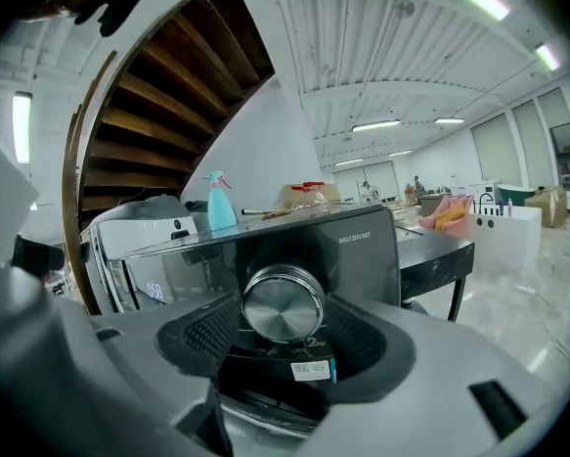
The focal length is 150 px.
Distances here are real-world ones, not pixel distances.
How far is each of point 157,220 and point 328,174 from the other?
537.7 centimetres

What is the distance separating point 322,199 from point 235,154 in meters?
1.275

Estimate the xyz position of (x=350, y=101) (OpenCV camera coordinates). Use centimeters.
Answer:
(128.9, -245.9, 214.6)

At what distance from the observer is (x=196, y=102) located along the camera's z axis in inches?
40.28

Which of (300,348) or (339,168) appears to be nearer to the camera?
(300,348)

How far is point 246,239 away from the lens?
0.124 m

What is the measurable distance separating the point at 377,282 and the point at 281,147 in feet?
5.851

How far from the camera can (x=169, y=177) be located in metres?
1.535

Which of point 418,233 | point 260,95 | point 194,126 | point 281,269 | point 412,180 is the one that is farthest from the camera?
point 412,180

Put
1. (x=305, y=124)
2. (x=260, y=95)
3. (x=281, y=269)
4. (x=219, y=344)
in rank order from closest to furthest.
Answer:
1. (x=219, y=344)
2. (x=281, y=269)
3. (x=260, y=95)
4. (x=305, y=124)

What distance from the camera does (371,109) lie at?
2.404 meters

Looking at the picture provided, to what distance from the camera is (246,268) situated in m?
0.131

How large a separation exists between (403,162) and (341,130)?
9.845 feet

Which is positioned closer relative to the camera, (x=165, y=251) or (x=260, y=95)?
(x=165, y=251)

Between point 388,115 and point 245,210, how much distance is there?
169.31 inches

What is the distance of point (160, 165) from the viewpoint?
3.934 ft

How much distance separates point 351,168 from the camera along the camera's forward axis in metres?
4.972

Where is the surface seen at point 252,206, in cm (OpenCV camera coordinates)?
(-37.9, -25.1, 168.5)

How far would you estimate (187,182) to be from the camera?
5.542 feet

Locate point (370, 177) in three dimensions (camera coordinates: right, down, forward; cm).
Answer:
(311.3, -182.8, 474.2)

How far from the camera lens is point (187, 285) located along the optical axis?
0.135 meters

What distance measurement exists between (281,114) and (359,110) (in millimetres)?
2278

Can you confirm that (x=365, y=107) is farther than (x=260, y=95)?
Yes
